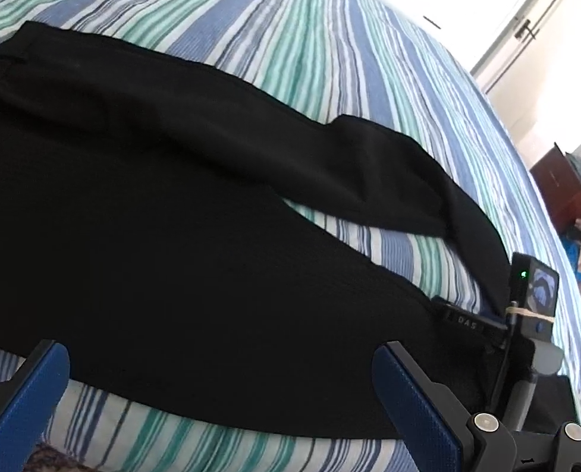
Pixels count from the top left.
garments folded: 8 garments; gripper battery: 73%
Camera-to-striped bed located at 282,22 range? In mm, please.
664
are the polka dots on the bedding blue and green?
the bedding doesn't have polka dots, it has stripes in blue, green and white.
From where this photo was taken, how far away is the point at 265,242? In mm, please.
304
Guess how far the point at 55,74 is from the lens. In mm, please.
279
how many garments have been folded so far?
8 garments
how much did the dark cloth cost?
i can't tell what it cost from a photo.
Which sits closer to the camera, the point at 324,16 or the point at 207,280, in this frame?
point at 207,280
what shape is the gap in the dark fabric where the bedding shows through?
it's a long, narrow shape that tapers to a point at its left end.
